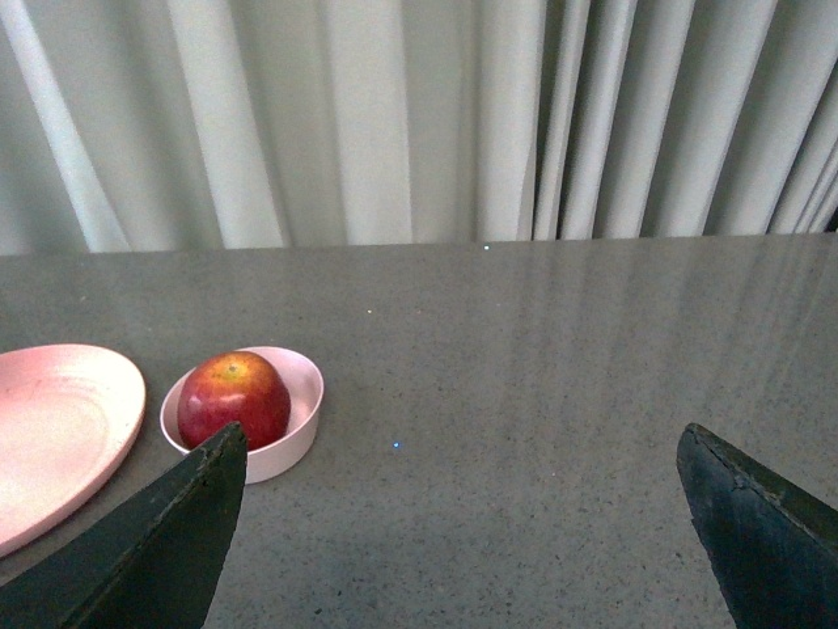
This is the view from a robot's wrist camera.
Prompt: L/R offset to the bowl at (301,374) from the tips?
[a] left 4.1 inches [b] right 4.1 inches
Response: a

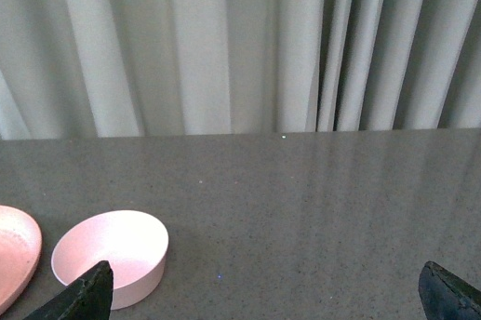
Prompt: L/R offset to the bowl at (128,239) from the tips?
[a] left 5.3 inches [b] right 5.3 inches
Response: a

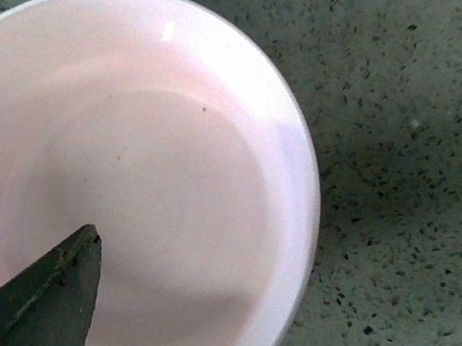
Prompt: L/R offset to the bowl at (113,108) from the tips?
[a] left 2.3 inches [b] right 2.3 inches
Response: a

